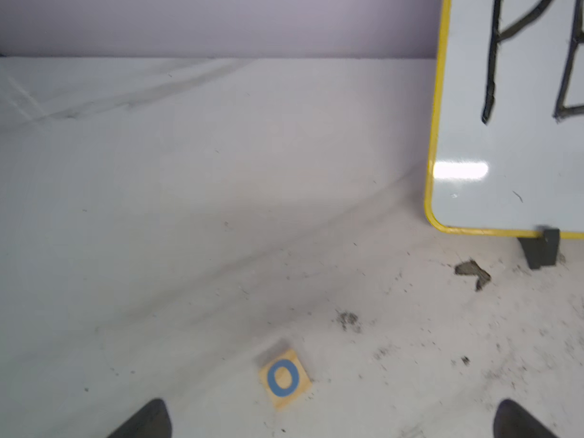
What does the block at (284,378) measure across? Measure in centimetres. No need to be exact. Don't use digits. three centimetres
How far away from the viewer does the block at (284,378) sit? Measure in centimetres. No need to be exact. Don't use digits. twenty-four centimetres
